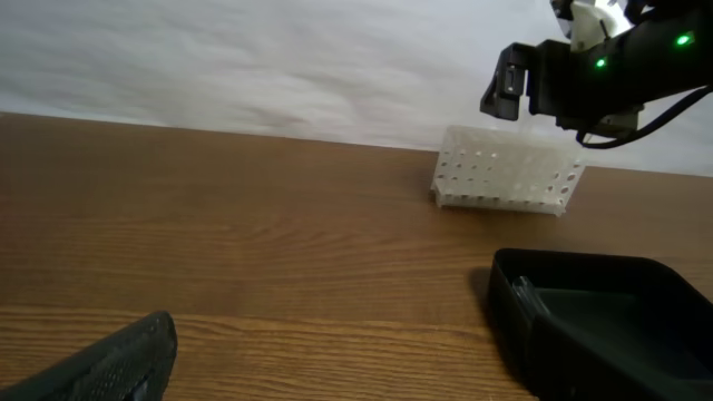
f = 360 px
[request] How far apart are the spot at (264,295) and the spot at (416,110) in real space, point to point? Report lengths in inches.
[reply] 16.4
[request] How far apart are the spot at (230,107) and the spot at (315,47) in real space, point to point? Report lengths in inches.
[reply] 6.9
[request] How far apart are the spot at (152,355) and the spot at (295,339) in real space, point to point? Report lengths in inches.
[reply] 8.3
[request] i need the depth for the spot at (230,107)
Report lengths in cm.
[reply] 59.9
